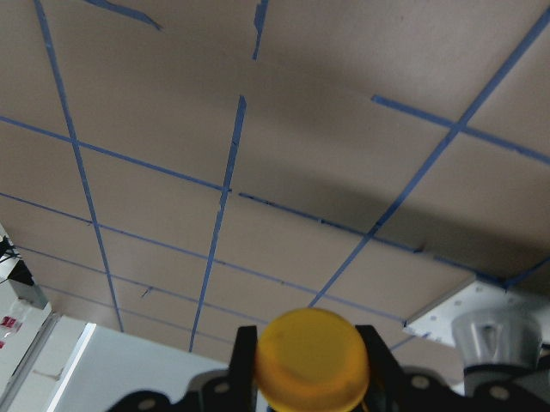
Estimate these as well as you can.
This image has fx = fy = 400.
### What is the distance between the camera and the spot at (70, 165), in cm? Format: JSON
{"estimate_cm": 65.5}

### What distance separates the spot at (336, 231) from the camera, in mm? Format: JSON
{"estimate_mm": 648}

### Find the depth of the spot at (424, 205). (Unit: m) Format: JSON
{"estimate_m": 0.556}

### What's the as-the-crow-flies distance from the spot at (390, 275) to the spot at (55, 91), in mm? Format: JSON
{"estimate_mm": 600}

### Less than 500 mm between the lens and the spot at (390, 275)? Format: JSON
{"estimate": false}

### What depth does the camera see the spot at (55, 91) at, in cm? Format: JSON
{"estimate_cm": 52.8}

